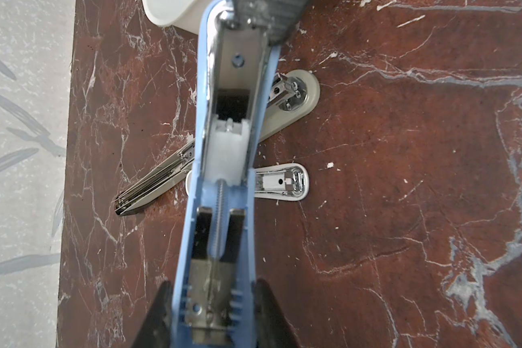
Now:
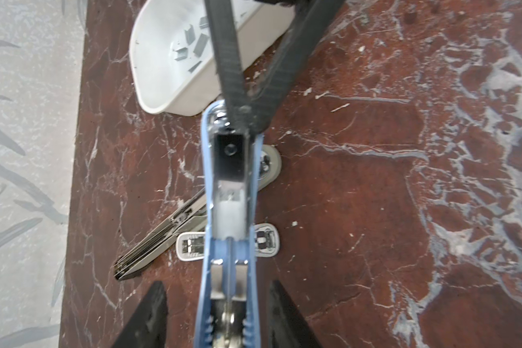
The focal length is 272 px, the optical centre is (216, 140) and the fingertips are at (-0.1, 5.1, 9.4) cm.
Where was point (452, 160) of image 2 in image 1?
out of view
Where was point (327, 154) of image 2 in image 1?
[384, 82]
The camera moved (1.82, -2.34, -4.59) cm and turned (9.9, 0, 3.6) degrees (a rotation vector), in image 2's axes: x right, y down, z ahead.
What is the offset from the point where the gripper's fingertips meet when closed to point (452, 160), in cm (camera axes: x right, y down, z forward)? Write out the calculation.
In image 1: out of view, so can't triangulate
Depth ≈ 18.4 cm
Right of the camera = (x - centre x) × depth / focal length = (452 - 216) × 18.4 / 272 = 16.0 cm
Down from the camera = (y - centre y) × depth / focal length = (160 - 140) × 18.4 / 272 = 1.4 cm
Offset = (right, down, depth) - fingertips = (16.0, 1.4, 18.4) - (-0.1, 5.1, 9.4) = (16.1, -3.7, 9.0) cm
Between the fingers? no
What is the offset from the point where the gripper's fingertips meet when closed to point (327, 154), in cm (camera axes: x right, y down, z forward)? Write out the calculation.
In image 1: (384, 82)
Lens distortion: small
Without the rotation = (384, 82) rotated by (-9.9, 0, -3.6) degrees = (377, 120)
Parallax in x = 377 - 327 = 50 px
Pixels from centre = 377 - 216 = 161 px
Depth = (focal length × move right - pixels from centre × move ahead) / parallax = (272 × 1.82 - 161 × (-4.59)) / 50 = (495.04 - (-738.99)) / 50 = 1234.03 / 50 = 24.7 cm
Right of the camera ≈ 10.0 cm
Down from the camera ≈ 1.1 cm
Offset = (right, down, depth) - fingertips = (10.0, 1.1, 24.7) - (-0.1, 5.1, 9.4) = (10.1, -4.0, 15.3) cm
Between the fingers? no
